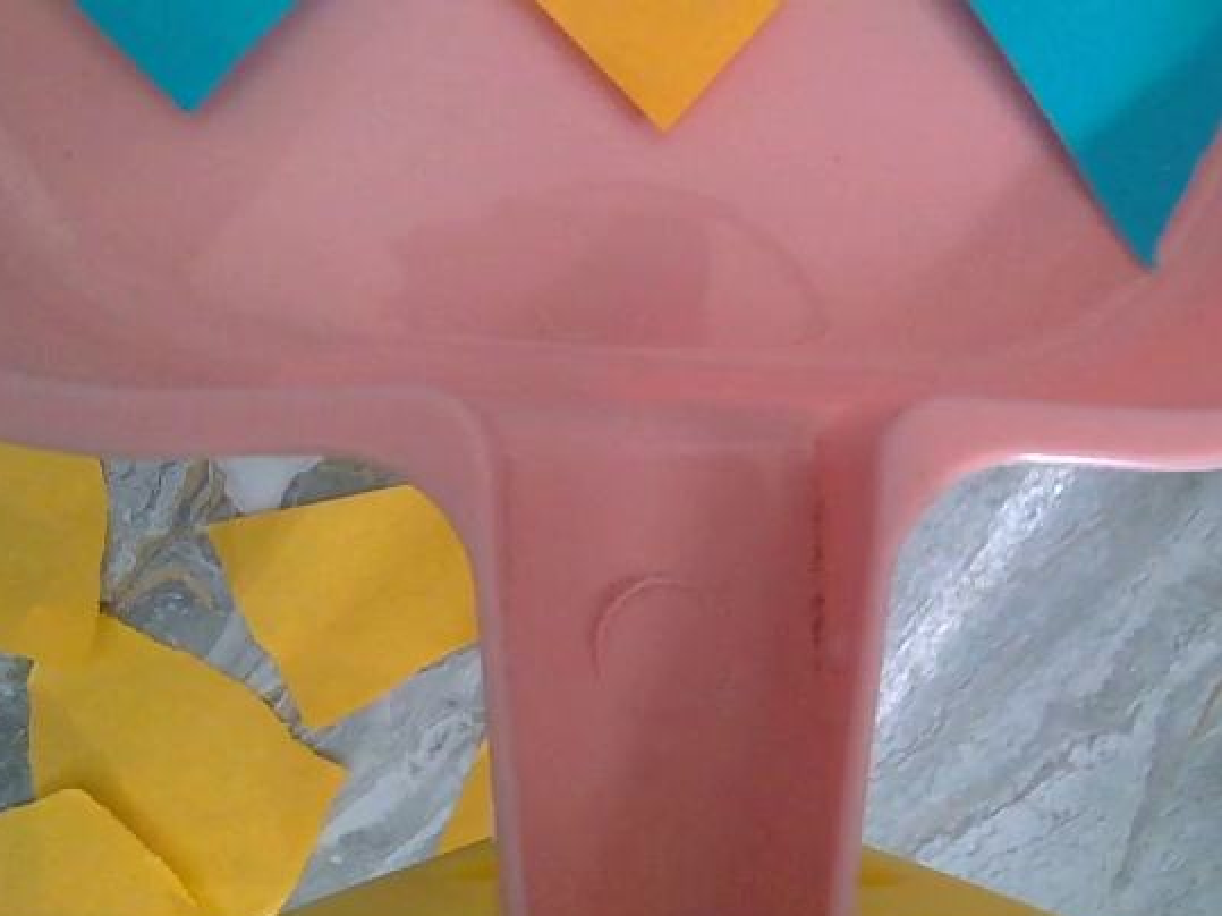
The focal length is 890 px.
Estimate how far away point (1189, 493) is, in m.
0.232
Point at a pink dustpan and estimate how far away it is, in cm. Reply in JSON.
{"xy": [697, 318], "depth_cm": 9.3}
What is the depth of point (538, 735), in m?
0.056
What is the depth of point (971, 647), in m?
0.226
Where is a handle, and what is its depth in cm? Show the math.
Location: (681, 572)
Opposite edges: (493, 747), (867, 747)
Size in the image = 867 - 493 = 374 px
Actual size ≈ 2.3 cm
Depth = focal length * actual size / size in the image = 890 * 2.3 / 374 = 5.5 cm
